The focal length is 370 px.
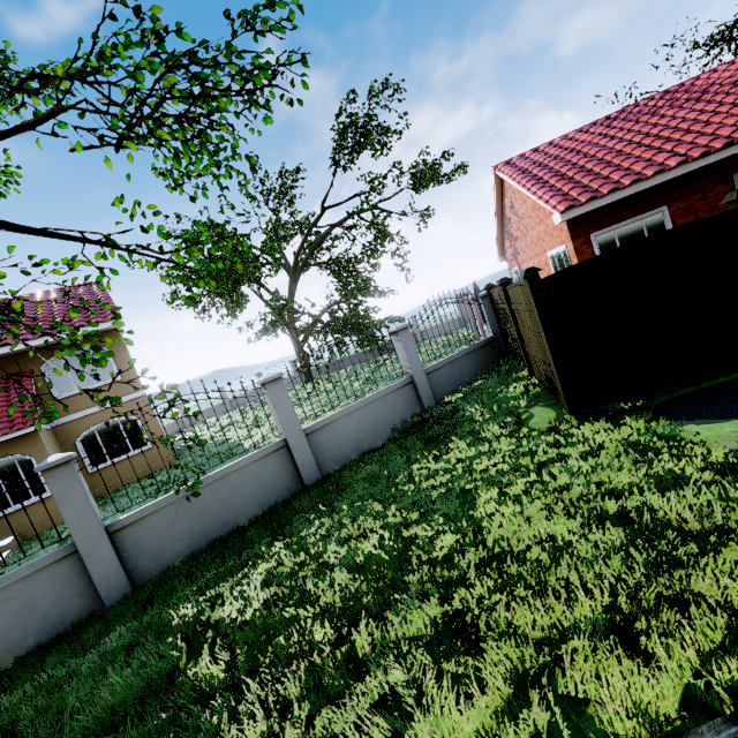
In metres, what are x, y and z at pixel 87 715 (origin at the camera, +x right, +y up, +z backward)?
(-3.03, -3.73, -3.97)

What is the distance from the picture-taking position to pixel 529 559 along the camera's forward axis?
12.0 ft

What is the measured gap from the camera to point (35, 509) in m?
11.6

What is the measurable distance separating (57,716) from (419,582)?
4.05 meters

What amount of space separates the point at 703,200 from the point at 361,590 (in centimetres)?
1306

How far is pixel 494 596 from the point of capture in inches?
139

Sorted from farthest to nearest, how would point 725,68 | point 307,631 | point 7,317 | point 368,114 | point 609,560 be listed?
point 368,114, point 725,68, point 7,317, point 307,631, point 609,560

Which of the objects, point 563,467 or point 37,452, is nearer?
point 563,467

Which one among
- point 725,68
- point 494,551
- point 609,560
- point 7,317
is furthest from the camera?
point 725,68

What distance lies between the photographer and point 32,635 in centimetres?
550

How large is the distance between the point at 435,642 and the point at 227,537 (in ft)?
15.7

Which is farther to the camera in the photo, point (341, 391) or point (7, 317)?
point (341, 391)

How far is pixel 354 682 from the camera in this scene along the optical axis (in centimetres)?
316

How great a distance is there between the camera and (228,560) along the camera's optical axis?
19.1 feet

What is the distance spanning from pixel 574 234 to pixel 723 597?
1048 centimetres

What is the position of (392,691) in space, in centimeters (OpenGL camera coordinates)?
(19, -263, -301)

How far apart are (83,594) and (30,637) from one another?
2.46 ft

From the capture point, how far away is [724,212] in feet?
17.8

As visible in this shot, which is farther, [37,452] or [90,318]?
[90,318]

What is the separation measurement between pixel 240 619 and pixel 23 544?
10880 millimetres

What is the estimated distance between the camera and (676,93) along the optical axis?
12.8 meters

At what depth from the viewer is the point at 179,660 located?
13.4 ft

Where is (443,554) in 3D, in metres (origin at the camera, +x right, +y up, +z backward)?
(0.86, -2.13, -4.25)
